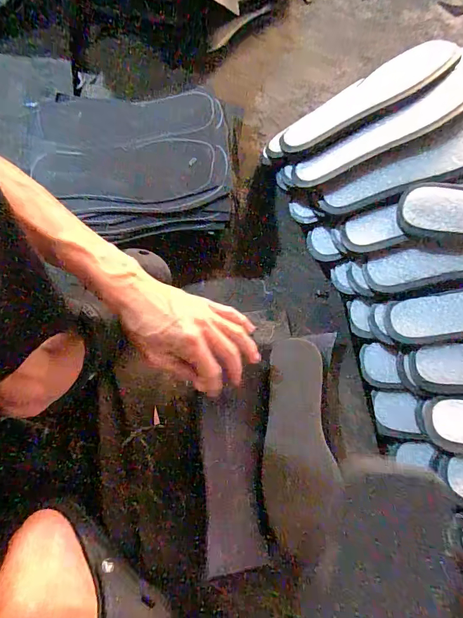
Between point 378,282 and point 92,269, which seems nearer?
point 92,269

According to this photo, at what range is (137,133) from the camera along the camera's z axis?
0.56m

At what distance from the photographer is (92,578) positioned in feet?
1.35

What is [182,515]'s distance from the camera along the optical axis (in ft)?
1.48

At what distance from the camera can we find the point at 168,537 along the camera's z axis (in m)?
0.44

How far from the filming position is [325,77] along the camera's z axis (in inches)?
26.02

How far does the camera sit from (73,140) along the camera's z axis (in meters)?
0.54

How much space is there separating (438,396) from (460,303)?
11.1 cm

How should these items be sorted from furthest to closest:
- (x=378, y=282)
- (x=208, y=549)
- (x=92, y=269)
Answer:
(x=378, y=282) > (x=208, y=549) > (x=92, y=269)

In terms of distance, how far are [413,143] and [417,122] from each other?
2.6 centimetres

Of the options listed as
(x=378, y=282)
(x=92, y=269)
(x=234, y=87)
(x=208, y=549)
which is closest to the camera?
(x=92, y=269)

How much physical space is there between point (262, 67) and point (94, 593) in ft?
2.63

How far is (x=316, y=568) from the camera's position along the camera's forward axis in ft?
1.43

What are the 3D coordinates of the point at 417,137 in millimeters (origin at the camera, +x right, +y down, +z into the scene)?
(227, -210, 458)

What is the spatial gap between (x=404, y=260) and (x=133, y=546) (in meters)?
0.47

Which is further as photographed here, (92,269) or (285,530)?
(285,530)

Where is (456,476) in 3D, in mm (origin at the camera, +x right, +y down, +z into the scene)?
(246, 182, 411)

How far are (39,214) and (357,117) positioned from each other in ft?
1.33

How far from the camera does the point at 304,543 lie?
0.44 m

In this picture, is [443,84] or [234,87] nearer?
[443,84]

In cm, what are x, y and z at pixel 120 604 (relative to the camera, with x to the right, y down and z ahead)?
(-11.9, 31.6, 40.4)

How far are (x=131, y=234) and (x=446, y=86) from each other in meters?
0.44

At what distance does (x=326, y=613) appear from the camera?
43.2cm
